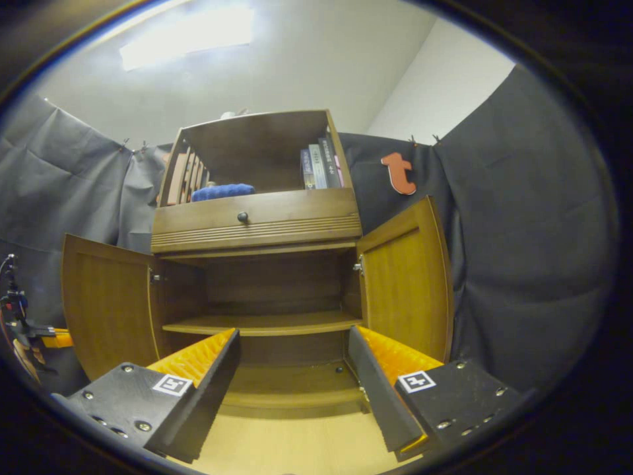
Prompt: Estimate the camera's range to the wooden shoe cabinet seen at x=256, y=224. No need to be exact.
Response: 19 in

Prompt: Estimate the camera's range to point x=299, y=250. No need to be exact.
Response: 19 in

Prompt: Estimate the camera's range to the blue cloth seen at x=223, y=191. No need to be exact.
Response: 20 in

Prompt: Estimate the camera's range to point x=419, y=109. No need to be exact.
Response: 53 in

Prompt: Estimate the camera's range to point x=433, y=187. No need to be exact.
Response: 42 in

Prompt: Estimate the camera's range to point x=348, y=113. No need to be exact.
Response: 82 in

